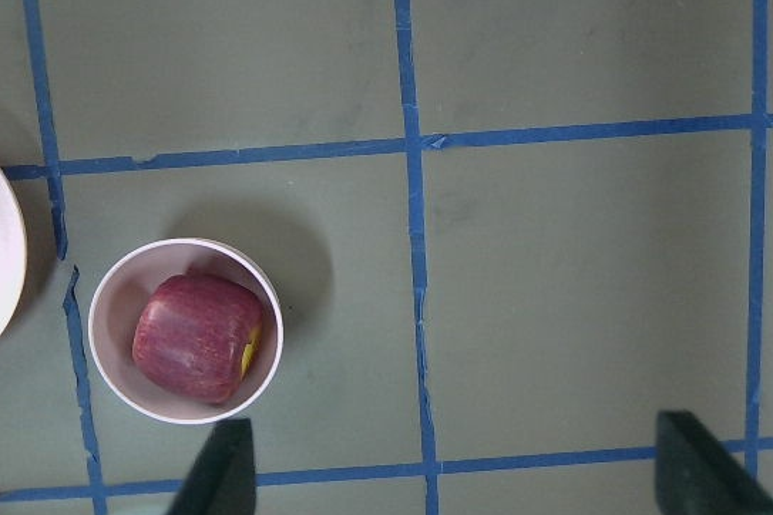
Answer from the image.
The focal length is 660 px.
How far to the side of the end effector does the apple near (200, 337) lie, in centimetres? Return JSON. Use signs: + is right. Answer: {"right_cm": -13.3}
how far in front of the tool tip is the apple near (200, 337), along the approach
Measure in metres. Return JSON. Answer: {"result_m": 0.225}
